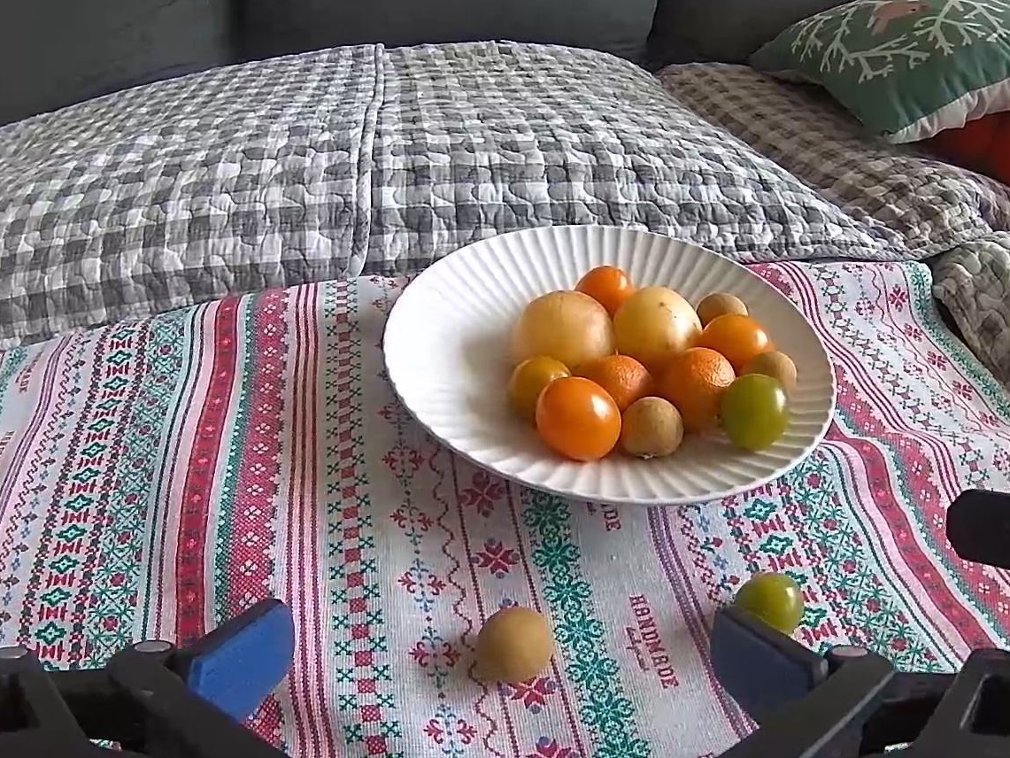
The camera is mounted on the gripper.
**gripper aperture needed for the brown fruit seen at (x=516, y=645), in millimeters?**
My estimate is 27 mm.

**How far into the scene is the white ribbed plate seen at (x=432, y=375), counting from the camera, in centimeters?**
The depth is 29.4 cm.

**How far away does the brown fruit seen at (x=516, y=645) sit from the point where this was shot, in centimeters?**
Approximately 21.2 cm.

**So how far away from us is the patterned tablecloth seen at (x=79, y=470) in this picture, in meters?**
That's 0.283 m.

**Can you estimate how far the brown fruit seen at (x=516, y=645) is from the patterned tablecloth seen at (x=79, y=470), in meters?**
They're about 0.235 m apart.

